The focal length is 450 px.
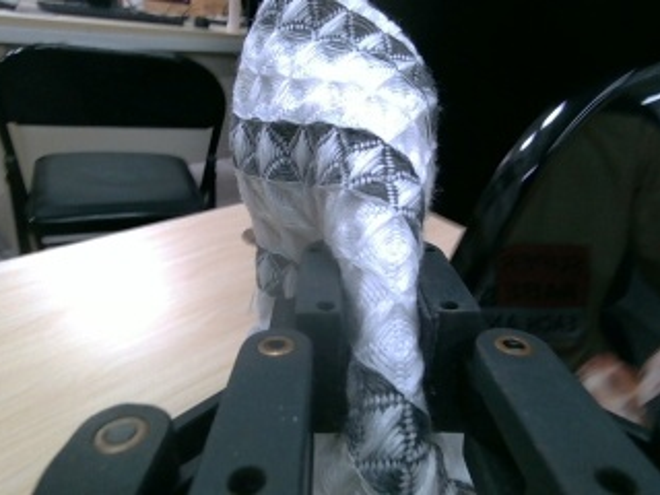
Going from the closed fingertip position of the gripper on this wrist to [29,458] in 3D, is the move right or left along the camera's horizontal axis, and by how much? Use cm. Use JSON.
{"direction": "left", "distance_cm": 18.0}

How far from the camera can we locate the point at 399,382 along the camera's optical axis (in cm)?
7.5

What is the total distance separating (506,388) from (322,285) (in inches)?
1.44

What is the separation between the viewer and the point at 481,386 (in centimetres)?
6.9

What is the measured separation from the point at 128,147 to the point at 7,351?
3.901 ft

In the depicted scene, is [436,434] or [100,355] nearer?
[436,434]

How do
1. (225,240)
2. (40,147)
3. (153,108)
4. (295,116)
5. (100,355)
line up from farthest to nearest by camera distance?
(40,147) > (153,108) > (225,240) > (100,355) > (295,116)

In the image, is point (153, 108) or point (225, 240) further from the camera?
point (153, 108)

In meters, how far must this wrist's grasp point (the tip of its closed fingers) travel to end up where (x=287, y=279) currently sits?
0.020

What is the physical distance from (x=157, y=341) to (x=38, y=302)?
0.365 feet

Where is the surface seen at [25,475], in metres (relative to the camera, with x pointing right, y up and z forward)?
(-0.168, -0.126, 0.243)

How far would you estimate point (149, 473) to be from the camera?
50 mm

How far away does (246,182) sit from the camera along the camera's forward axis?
0.352ft

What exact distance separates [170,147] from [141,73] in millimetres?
613

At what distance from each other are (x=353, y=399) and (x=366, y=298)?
18 mm

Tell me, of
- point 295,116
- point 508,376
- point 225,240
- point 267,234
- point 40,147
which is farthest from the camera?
point 40,147

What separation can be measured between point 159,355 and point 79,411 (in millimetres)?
65

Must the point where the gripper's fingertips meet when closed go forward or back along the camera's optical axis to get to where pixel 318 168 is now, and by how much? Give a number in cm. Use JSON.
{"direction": "back", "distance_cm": 2.1}

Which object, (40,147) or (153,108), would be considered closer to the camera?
(153,108)

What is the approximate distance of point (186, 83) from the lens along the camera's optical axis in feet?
2.980

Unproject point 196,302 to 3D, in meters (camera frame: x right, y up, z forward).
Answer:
(-0.119, -0.049, 0.397)

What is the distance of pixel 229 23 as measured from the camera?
1.826m

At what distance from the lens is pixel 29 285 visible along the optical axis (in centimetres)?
37.9

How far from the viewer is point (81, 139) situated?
1.286 meters

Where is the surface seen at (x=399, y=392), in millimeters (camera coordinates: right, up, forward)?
(12, -24, 75)

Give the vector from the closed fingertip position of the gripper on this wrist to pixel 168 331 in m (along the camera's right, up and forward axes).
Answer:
(-0.139, -0.060, 0.245)

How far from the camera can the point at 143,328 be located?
35.7 centimetres
